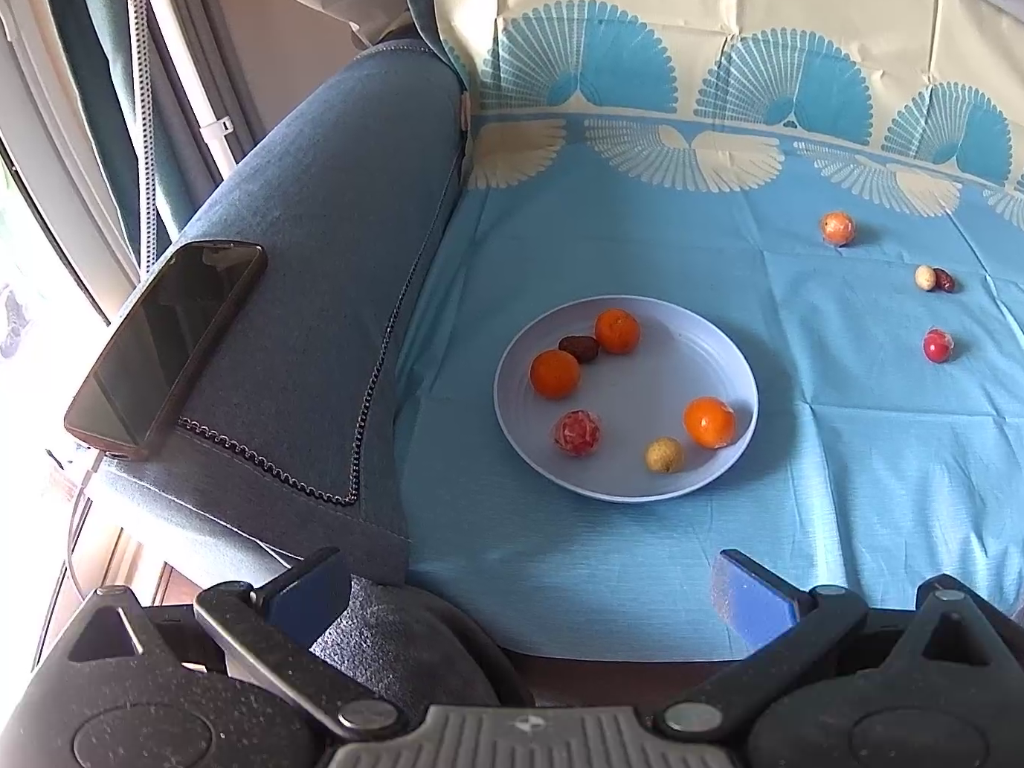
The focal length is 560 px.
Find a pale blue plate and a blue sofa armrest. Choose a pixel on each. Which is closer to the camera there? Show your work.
Pale blue plate: pixel (707, 362), depth ≈ 43.5 cm
Blue sofa armrest: pixel (326, 236), depth ≈ 37.8 cm
Depths: 37.8 < 43.5
Closer to the camera: blue sofa armrest
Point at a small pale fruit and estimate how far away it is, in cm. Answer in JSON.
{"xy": [924, 276], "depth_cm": 47.9}
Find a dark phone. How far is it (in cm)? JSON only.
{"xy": [167, 347], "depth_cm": 26.8}
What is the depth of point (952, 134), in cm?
58.8
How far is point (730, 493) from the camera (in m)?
0.376
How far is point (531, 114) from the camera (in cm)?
66.7
